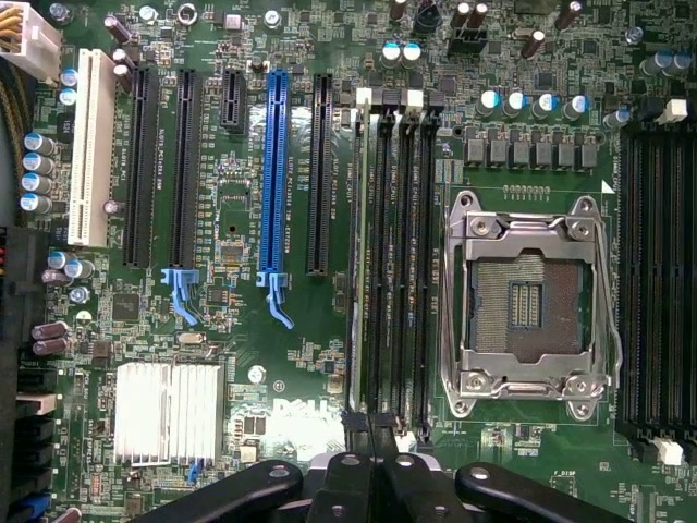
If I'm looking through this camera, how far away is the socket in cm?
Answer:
About 19.5 cm
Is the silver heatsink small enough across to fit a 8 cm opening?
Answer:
Yep
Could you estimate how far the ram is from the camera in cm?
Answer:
About 18.9 cm
